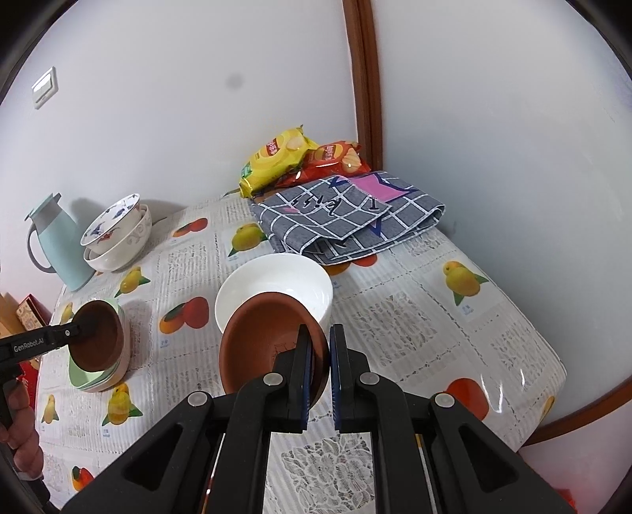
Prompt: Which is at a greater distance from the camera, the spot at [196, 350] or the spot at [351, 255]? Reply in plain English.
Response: Checking the spot at [196, 350] against the spot at [351, 255], the farther from the camera turns out to be the spot at [351, 255].

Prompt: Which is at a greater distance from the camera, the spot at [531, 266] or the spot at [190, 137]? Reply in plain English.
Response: Checking the spot at [531, 266] against the spot at [190, 137], the farther from the camera turns out to be the spot at [190, 137].

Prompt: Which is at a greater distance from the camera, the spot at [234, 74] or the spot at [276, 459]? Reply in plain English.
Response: Checking the spot at [234, 74] against the spot at [276, 459], the farther from the camera turns out to be the spot at [234, 74].

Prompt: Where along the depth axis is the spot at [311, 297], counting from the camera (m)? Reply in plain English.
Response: The distance from the camera to the spot at [311, 297] comes out to 0.263 metres.

